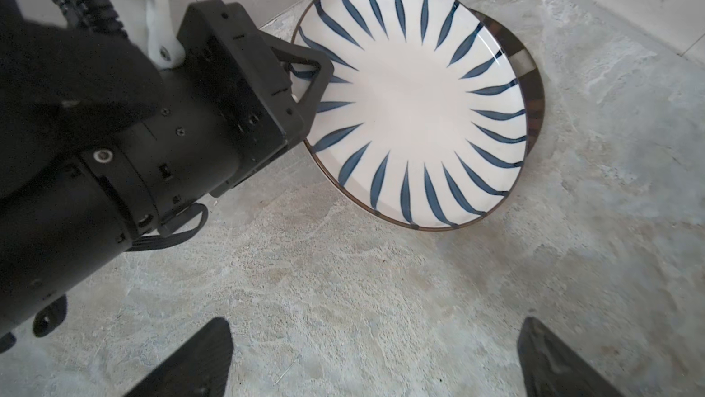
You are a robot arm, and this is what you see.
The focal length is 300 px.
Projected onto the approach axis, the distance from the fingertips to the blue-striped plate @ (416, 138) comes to 16.9 cm.
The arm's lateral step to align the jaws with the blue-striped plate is 4.4 cm right.
